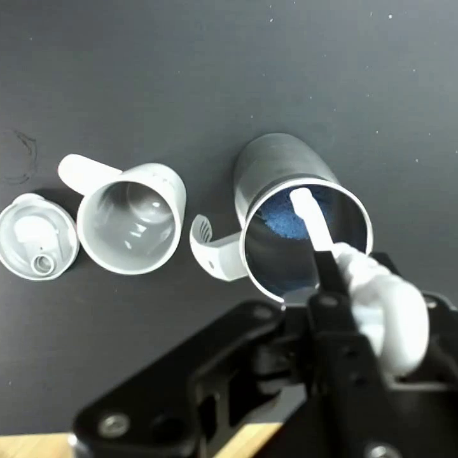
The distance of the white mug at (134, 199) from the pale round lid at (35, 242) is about 11.6 cm.
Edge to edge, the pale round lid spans 8.9 cm.
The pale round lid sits 50.2 cm from the camera.
